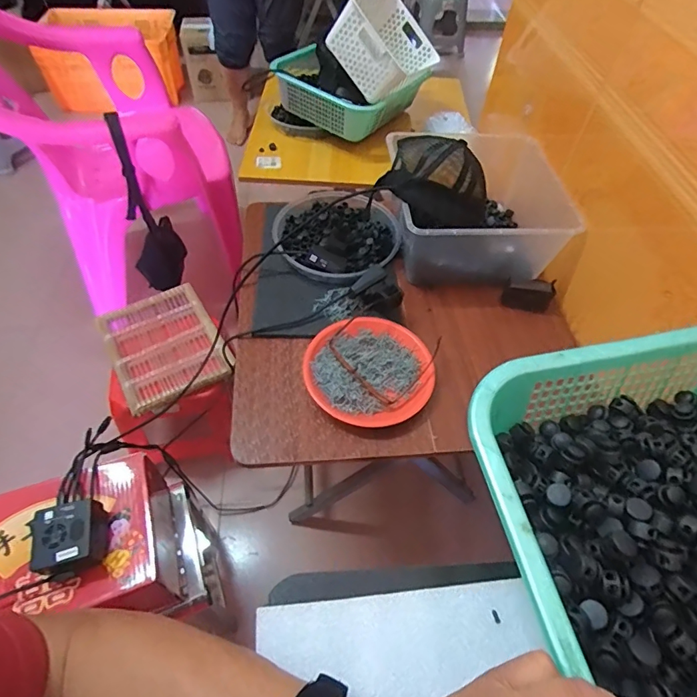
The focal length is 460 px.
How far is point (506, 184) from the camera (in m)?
0.813
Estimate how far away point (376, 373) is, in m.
0.693
